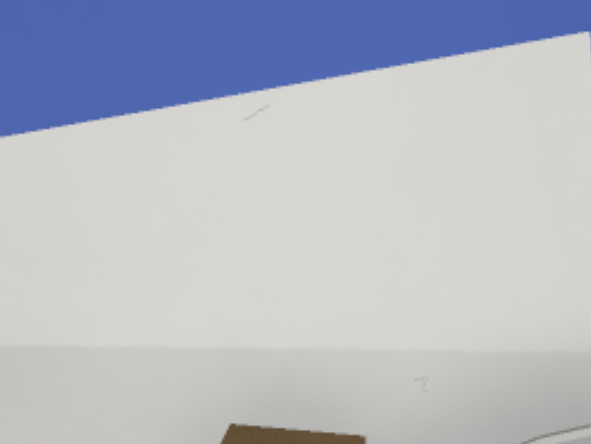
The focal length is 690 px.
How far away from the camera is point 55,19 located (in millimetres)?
234

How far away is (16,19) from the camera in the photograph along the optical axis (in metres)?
0.236

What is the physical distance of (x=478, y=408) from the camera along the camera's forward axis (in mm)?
242

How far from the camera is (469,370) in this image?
0.784 ft

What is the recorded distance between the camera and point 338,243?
0.235 metres

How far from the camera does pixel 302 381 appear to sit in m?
0.252
